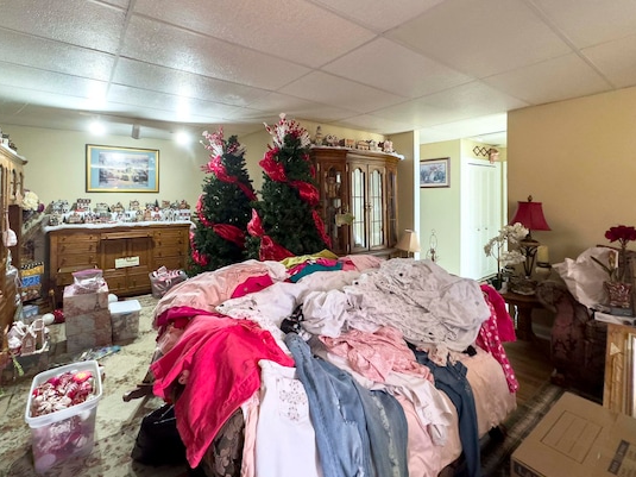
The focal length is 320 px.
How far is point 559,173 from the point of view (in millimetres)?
3173

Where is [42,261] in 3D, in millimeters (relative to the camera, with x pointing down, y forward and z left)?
(297, 3904, 3621)

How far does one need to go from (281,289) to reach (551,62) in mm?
2401

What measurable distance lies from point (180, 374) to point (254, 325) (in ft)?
1.09

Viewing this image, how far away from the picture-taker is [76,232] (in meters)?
3.86

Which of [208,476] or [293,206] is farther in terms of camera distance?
[293,206]

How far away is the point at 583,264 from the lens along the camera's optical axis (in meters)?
2.67

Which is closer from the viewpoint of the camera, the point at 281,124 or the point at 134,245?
the point at 281,124

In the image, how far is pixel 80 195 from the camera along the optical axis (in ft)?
13.9

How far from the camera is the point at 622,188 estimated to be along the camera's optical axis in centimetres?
288

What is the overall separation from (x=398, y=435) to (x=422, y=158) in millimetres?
5134

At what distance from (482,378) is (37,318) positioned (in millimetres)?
3954

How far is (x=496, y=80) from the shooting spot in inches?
102

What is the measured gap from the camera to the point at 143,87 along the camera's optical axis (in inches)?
102

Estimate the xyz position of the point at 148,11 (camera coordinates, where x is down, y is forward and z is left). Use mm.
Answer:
(-1143, 1535, 860)

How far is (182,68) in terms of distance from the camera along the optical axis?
222 centimetres

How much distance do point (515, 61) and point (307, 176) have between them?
177cm

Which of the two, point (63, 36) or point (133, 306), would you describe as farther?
point (133, 306)

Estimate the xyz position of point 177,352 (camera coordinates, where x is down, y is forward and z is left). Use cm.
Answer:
(44, 118, 54)

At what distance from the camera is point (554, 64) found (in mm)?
2318

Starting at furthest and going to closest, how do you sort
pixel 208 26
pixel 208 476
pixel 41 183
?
pixel 41 183
pixel 208 26
pixel 208 476

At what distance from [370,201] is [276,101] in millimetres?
1605

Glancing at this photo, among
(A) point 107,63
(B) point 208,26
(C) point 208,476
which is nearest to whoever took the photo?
(C) point 208,476
